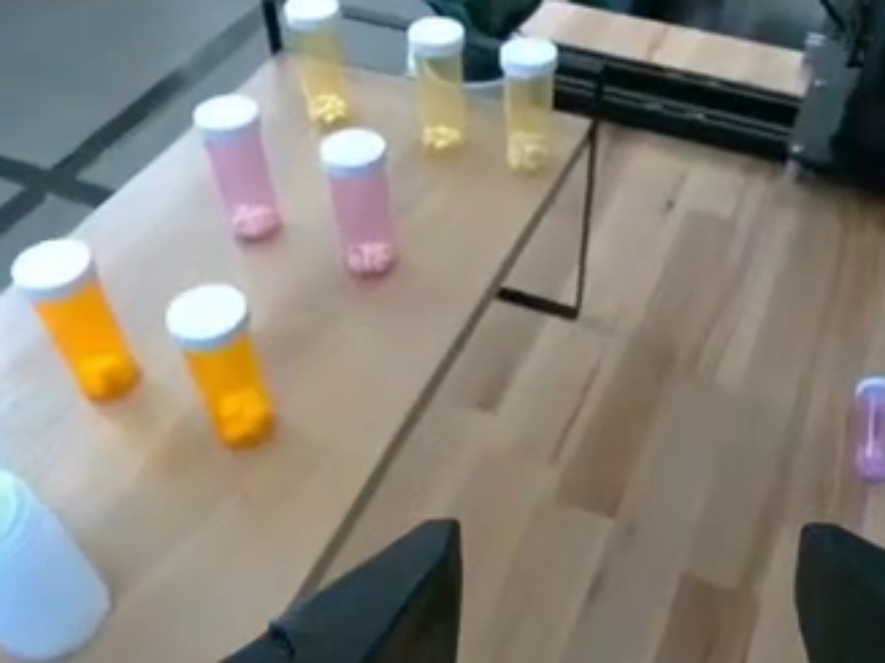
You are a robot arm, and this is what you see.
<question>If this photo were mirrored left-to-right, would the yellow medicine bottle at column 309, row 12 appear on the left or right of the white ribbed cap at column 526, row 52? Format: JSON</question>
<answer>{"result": "right"}</answer>
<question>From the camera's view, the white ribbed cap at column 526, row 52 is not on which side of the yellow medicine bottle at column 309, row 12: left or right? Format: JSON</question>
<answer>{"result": "left"}</answer>
